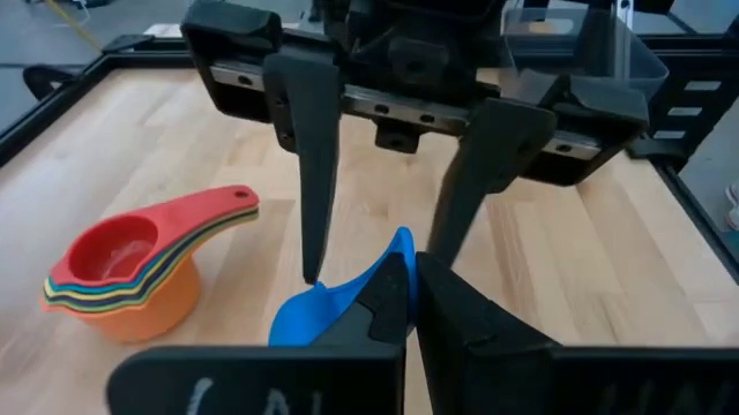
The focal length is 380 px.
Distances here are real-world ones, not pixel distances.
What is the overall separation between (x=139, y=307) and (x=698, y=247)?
17.64 inches

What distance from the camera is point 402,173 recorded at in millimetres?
401

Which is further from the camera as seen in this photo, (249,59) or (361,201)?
(361,201)

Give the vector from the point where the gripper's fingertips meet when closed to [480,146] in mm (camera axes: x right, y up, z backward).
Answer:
(32, 44, -37)

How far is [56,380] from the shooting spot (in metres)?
0.263

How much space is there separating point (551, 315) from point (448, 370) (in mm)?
252

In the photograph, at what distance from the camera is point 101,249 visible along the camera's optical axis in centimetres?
27.0

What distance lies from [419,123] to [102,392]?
28.0cm

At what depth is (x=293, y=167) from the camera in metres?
0.413

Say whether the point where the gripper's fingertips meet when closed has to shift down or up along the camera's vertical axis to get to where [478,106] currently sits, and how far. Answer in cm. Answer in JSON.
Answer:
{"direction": "up", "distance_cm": 6.0}

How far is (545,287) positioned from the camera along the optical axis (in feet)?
0.986

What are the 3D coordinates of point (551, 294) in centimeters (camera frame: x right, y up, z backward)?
(14.2, -6.6, -29.6)

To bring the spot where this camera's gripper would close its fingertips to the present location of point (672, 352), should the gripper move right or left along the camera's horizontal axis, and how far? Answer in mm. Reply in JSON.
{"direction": "right", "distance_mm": 19}

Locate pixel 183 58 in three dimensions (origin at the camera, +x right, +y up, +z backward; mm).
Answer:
(-294, 238, -575)

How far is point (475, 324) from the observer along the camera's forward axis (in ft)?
0.214

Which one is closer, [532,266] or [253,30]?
[253,30]

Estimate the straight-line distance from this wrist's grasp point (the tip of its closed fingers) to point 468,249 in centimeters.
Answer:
23.2

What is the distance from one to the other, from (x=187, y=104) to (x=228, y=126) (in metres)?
0.091

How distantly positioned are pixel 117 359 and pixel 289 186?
0.207m

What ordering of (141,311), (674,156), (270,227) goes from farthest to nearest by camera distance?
(674,156)
(270,227)
(141,311)

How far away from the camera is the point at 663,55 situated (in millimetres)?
532

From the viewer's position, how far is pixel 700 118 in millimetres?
587

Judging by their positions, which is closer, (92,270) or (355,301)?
(355,301)

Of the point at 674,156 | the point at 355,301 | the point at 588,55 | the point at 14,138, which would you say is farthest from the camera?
the point at 588,55

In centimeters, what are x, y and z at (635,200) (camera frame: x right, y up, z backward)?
(25.9, 1.1, -36.4)

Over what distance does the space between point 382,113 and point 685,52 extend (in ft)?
1.986

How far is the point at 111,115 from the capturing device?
49.7 cm
